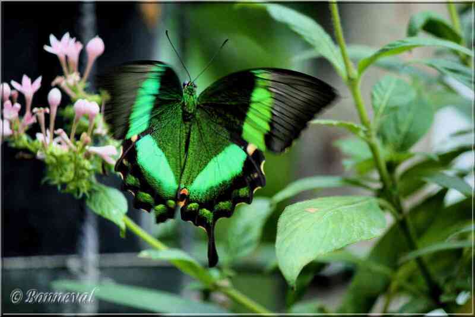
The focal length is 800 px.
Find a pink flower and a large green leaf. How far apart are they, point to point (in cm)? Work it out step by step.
Pink flower: pixel (53, 108), depth ≈ 27.6 cm
Large green leaf: pixel (140, 297), depth ≈ 42.5 cm
Gap in the image plane ≈ 9.2 cm
Depth gap = 42.5 - 27.6 = 14.9 cm
Straight-line distance = sqrt(gap in the image plane^2 + depth gap^2) = sqrt(9.2^2 + 14.9^2) = 17.5 cm
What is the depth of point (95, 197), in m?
0.301
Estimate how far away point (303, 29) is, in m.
0.367
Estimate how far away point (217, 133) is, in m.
0.253
